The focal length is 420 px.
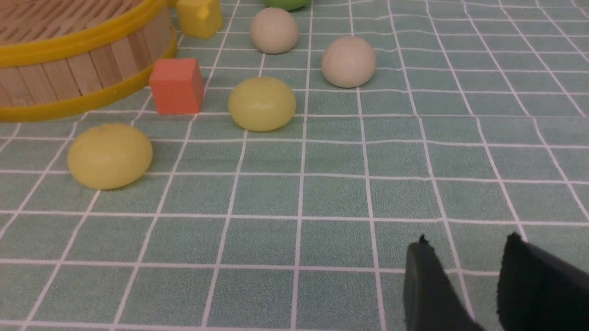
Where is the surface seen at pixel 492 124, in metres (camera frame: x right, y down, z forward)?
(0.157, -0.040, 0.348)

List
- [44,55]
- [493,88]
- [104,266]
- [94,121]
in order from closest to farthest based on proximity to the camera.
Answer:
[104,266] → [44,55] → [94,121] → [493,88]

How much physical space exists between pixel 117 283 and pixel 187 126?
15.0cm

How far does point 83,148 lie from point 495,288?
0.275 m

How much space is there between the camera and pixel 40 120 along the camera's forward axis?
363mm

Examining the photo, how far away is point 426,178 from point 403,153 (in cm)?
2.9

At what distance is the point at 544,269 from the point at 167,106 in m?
0.328

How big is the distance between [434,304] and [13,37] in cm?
38.2

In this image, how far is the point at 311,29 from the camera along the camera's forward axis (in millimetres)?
480

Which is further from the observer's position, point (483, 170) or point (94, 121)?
point (94, 121)

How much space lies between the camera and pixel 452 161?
318 millimetres

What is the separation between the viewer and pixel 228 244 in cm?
26.6

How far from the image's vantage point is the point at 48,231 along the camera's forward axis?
276mm

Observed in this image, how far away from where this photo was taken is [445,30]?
472 millimetres

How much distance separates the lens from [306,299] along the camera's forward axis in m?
0.238

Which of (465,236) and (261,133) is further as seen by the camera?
(261,133)

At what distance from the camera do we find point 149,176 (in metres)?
0.312

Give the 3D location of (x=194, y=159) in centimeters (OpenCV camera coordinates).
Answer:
(-8.4, -1.1, 32.4)

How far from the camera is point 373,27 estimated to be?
0.481 meters

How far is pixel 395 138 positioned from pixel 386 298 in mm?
144

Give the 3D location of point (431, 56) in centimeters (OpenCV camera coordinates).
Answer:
(13.2, -12.1, 43.2)

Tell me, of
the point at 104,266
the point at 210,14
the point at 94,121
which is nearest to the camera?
the point at 104,266
